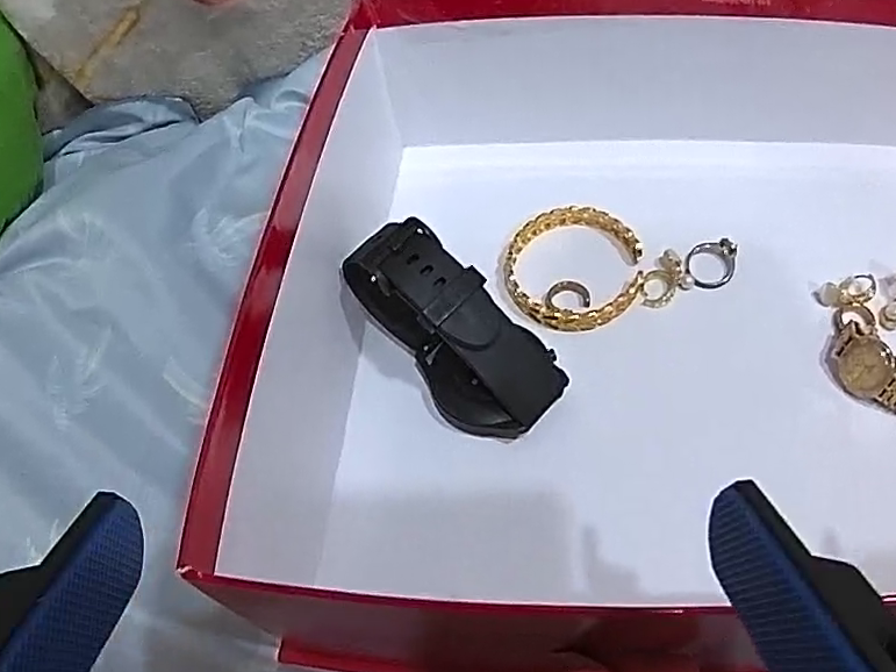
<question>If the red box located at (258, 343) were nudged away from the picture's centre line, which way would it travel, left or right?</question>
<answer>left</answer>
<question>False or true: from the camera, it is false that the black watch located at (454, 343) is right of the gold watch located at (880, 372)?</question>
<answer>true</answer>
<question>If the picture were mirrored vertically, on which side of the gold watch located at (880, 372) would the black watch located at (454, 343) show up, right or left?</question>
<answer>left</answer>
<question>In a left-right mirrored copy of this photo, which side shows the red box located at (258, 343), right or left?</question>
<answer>right</answer>
